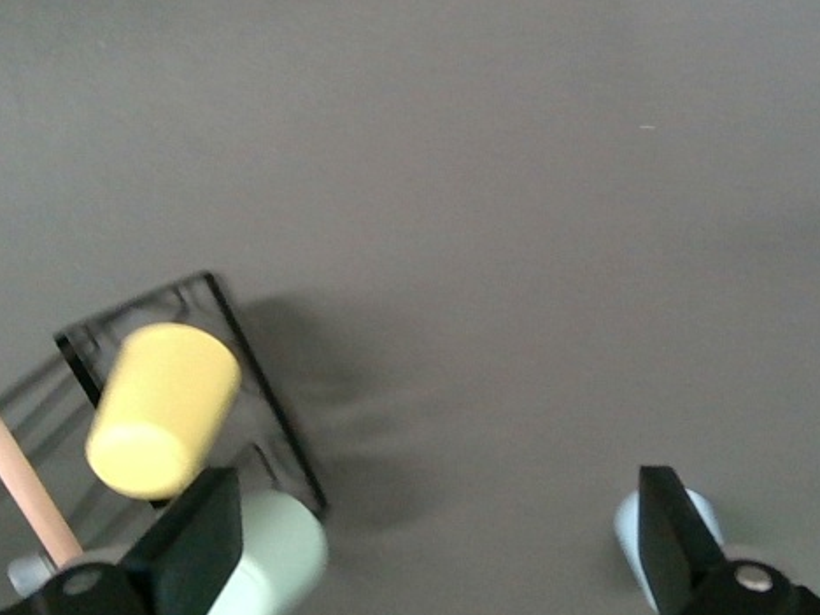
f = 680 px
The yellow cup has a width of 69 mm.
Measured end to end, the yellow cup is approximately 105 mm.
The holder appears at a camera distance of 533 mm.
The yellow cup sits 387 mm from the camera.
